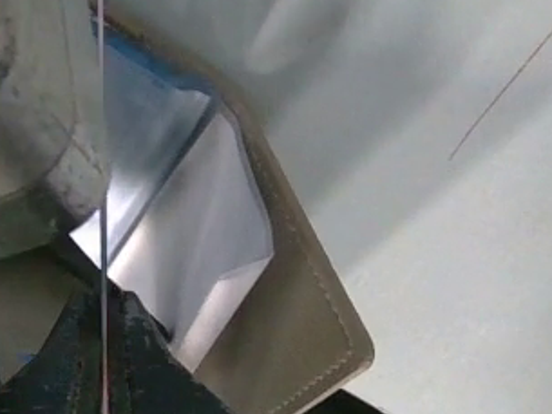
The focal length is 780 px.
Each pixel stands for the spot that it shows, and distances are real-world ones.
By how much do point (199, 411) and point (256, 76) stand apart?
122mm

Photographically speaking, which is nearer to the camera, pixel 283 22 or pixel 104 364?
pixel 104 364

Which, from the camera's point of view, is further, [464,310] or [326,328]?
[464,310]

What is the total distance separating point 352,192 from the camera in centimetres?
20.7

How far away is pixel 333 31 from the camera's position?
18.3cm

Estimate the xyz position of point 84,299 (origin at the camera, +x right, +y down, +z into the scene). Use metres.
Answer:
(-0.033, 0.016, 0.132)

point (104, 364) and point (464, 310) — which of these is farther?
point (464, 310)

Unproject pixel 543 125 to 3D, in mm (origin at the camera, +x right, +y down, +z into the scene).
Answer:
(55, -17, 181)

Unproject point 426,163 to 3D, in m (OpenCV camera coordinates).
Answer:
(0.034, -0.010, 0.196)

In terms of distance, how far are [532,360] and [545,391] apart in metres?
0.011

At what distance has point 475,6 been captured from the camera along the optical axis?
17.0 cm

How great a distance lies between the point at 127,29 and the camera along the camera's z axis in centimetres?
19.7

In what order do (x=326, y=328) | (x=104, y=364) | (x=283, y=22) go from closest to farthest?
(x=104, y=364), (x=326, y=328), (x=283, y=22)

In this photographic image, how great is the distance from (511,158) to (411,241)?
1.38 inches

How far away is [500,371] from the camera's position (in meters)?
0.226

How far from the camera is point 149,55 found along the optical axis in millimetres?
195

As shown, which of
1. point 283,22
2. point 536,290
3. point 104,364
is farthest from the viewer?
point 536,290

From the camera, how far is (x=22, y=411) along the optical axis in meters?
0.083

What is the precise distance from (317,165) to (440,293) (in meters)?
0.048

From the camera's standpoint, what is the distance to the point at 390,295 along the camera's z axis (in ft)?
0.737

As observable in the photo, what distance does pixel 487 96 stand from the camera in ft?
0.593

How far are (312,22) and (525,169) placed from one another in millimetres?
58
